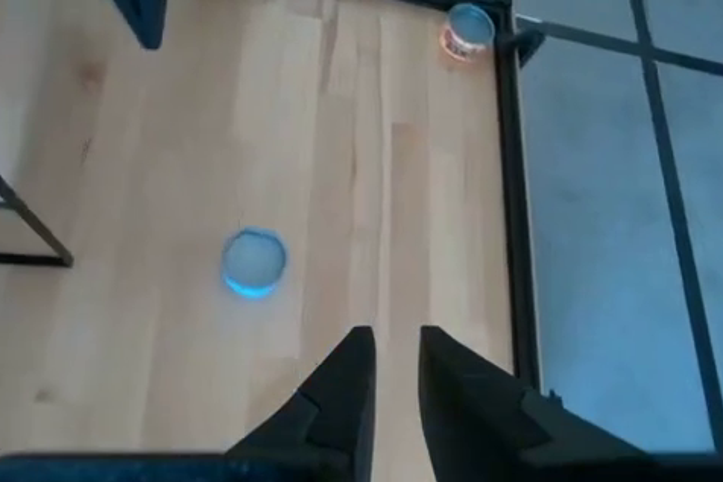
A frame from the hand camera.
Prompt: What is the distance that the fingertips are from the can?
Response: 39.7 centimetres

